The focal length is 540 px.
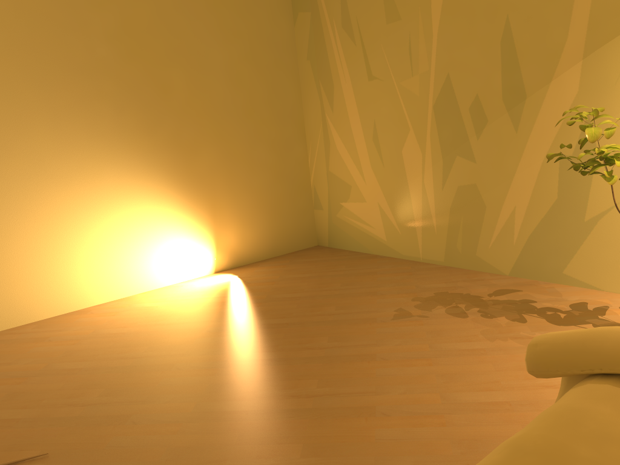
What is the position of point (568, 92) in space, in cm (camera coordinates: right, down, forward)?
(115, -62, 239)

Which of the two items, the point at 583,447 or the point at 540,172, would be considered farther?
the point at 540,172

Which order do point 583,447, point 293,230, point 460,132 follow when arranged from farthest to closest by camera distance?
point 293,230, point 460,132, point 583,447

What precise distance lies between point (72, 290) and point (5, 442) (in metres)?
1.44

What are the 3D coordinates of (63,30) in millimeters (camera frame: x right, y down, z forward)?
(-1330, -1089, 2895)

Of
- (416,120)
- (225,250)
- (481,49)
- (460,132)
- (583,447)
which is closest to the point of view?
(583,447)

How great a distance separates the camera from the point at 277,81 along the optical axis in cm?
375

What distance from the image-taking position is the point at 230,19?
349 cm

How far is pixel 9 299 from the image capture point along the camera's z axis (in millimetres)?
2844

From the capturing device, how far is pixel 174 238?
133 inches

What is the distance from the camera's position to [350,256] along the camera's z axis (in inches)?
143

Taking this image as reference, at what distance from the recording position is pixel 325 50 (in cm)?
359

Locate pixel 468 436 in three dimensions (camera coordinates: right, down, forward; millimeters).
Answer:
(429, 550, 1451)

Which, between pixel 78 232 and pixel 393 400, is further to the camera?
pixel 78 232

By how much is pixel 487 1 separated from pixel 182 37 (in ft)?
5.88

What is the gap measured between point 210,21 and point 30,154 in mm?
1375

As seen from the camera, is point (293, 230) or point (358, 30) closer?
point (358, 30)

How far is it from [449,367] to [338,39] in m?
2.38

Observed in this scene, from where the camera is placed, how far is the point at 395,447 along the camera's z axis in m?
1.44

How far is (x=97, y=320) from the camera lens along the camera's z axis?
9.27ft

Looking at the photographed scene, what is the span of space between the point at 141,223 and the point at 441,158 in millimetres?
1805

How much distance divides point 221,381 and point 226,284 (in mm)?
1337

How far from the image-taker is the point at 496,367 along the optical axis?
1821 mm
